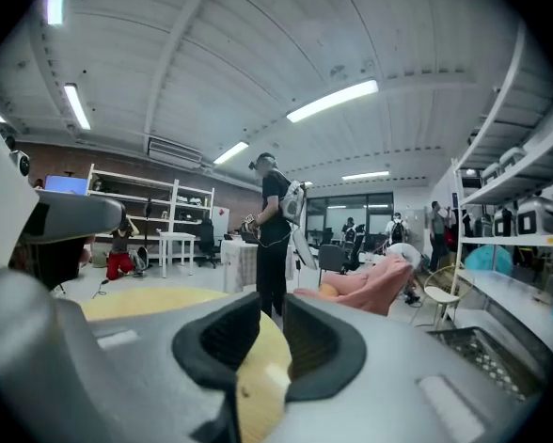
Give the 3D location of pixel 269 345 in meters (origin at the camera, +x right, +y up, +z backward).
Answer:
(-0.015, -0.301, -0.275)

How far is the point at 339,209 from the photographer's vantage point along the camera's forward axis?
4.923 meters

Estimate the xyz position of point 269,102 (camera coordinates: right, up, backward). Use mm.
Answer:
(-97, 1832, -1785)

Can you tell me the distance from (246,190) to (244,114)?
3.297 meters

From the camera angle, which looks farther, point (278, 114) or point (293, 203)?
point (278, 114)

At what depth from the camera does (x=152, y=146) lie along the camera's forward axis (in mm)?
2326

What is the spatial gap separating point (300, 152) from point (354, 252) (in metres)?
2.605

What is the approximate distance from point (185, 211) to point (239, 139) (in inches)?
91.31

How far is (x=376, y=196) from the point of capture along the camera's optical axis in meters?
4.229

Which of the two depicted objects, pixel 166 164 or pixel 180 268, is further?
pixel 166 164

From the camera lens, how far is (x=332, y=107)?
1.777 meters

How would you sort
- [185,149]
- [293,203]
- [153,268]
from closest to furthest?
1. [293,203]
2. [153,268]
3. [185,149]

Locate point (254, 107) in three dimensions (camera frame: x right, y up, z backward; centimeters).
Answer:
(-34.5, 183.9, -190.3)

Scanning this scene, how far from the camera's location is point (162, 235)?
2226mm

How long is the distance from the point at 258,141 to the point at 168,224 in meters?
2.790

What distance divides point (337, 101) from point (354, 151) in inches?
77.54

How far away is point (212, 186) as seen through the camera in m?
4.182

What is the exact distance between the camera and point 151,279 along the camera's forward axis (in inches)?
71.48

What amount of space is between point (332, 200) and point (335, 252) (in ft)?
11.271

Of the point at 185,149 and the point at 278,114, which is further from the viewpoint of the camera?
the point at 185,149

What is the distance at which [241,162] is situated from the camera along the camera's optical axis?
389.9 cm

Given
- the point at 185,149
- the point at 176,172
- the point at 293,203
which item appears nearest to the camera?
the point at 293,203

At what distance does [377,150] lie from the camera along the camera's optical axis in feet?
8.732
